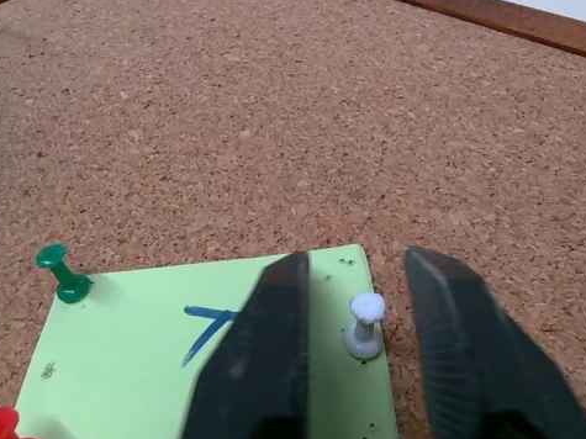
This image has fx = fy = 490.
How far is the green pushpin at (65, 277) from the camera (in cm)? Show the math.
Physical size ≈ 1.4 cm
Endpoints: (43, 248), (82, 298)
Size in the image = √((82 - 43)² + (298 - 248)²) = 63 px
Distance = focal length × physical size / size in the image = 490 × 1.4 / 63 = 10.9 cm
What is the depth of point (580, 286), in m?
0.102
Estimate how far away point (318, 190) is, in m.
0.128
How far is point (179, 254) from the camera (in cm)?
11.8
